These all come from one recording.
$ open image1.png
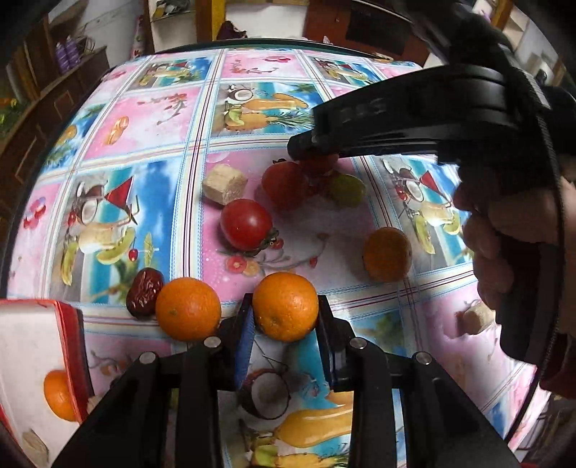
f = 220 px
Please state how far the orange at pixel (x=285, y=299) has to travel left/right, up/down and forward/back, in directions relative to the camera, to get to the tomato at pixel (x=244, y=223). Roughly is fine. left 2 centimetres, up 4 centimetres, forward 2 centimetres
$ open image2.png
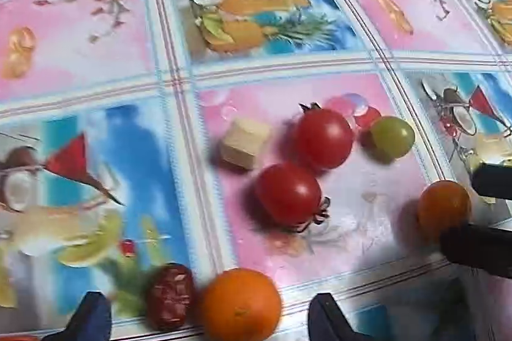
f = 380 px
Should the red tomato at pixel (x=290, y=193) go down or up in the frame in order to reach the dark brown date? down
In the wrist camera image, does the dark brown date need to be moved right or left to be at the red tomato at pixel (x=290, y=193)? right
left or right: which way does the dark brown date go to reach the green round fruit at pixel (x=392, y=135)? right
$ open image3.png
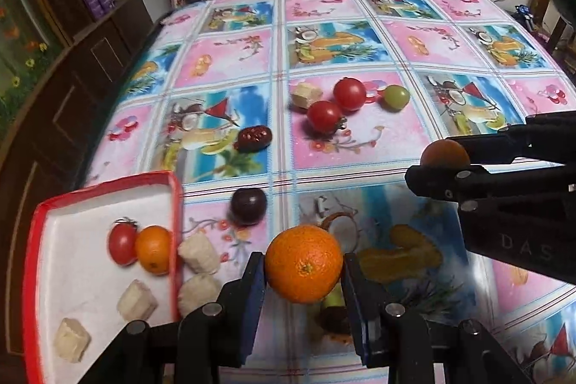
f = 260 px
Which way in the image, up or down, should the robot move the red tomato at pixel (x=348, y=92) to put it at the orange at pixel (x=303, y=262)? down
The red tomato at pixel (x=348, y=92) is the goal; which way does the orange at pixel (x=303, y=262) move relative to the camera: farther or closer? farther
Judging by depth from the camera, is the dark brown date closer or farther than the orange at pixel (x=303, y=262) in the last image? farther
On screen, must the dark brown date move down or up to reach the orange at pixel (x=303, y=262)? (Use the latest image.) down
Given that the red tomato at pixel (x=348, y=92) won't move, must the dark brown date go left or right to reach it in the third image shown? right
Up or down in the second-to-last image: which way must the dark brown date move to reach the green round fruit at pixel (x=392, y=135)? up
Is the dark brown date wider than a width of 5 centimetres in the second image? no
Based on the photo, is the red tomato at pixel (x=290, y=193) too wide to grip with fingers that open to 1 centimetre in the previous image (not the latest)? yes
